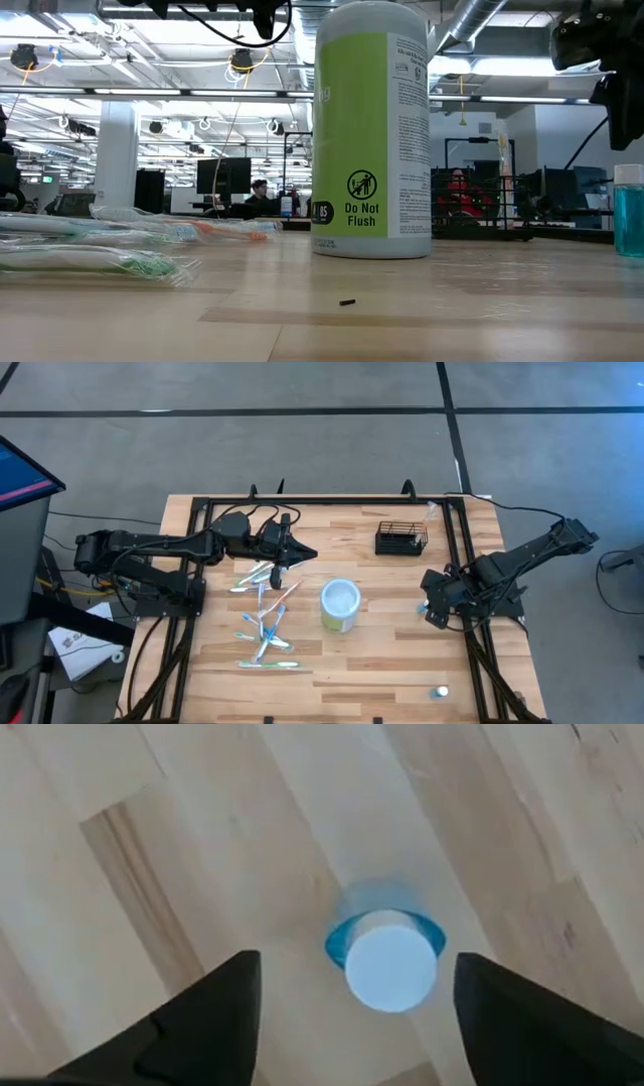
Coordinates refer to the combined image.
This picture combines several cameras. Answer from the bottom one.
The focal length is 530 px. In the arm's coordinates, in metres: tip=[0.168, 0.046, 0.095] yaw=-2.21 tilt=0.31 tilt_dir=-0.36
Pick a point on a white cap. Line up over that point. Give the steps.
White cap: at (390, 966)
Spot straight below the gripper: (358, 951)
Offset right in the image ≈ 0.009 m
Offset up in the image ≈ -0.003 m
Image right, in the arm's axes = (cos(yaw), sin(yaw)) = (cos(-2.21), sin(-2.21)) = (-0.597, -0.803)
Image up, in the arm's axes = (-sin(yaw), cos(yaw)) = (0.803, -0.597)
Move = offset right * image right + offset up * image up = 0.009 * (-0.597, -0.803) + (-0.003) * (0.803, -0.597) = (-0.008, -0.005) m
New position = tip + move = (0.168, 0.046) + (-0.008, -0.005) = (0.160, 0.041) m
Length of the move = sqrt((-0.008)^2 + (-0.005)^2) = 0.009 m
Lined up to begin with (within 0.02 m)? 0.009 < 0.02, so yes
